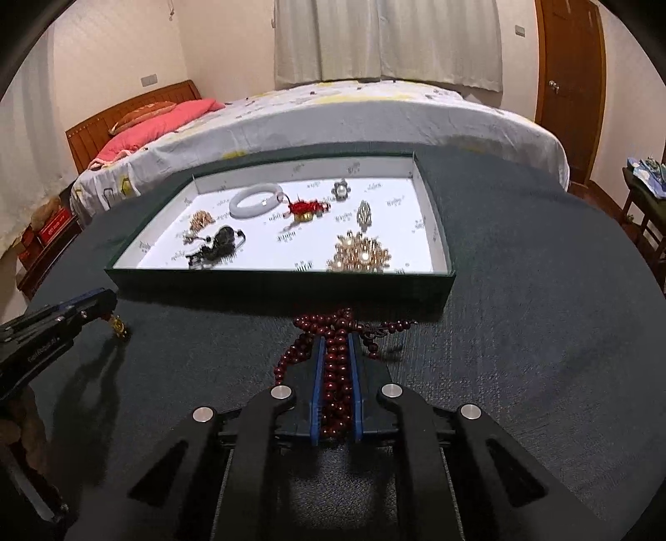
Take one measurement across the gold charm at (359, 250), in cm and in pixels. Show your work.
True size ≈ 4.0 cm
Edges: (336, 250), (388, 252)
Size in the image = √((388 − 336)² + (252 − 250)²) = 52 px
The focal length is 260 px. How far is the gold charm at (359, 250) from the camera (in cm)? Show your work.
Distance from the camera = focal length × true size ÷ size in the image = 260 × 4.0 ÷ 52 = 20.0 cm
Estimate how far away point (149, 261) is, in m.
0.241
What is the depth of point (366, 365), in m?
0.093
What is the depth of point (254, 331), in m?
0.166
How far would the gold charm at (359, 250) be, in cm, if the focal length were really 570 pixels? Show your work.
Distance from the camera = focal length × true size ÷ size in the image = 570 × 4.0 ÷ 52 = 43.8 cm
